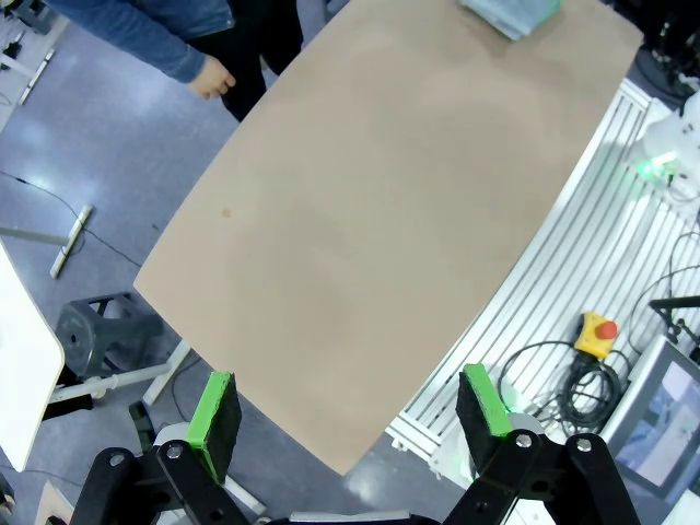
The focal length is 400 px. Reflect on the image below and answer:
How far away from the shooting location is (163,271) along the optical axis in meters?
0.78

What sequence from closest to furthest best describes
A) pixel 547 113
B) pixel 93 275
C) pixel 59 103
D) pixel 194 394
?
pixel 547 113, pixel 194 394, pixel 93 275, pixel 59 103

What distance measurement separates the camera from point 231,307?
2.447ft

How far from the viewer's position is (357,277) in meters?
0.71

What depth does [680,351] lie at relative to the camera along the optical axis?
69.1 cm

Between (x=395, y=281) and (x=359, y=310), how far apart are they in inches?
3.21

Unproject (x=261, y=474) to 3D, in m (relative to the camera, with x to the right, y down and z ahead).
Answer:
(-0.401, 0.942, 1.628)

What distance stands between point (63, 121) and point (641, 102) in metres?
2.97

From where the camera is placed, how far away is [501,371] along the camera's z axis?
2.554ft

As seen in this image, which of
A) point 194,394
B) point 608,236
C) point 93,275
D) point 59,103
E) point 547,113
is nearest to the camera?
point 547,113

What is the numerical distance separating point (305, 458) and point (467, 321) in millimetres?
1256

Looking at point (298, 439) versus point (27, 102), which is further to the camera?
point (27, 102)

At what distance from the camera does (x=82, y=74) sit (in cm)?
202.2

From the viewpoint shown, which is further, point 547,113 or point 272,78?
point 272,78

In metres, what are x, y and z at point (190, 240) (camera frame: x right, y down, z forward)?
(-0.327, -0.060, 0.774)

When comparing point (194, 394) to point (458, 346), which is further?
point (194, 394)

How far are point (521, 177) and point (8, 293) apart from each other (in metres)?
1.39

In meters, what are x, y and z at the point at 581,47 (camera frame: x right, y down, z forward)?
(0.505, -0.482, 0.662)

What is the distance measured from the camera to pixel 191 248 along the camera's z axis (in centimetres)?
77.1

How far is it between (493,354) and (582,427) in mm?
269

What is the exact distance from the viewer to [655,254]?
73.2 cm

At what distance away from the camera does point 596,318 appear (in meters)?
0.70

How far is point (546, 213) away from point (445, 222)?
19.0 cm
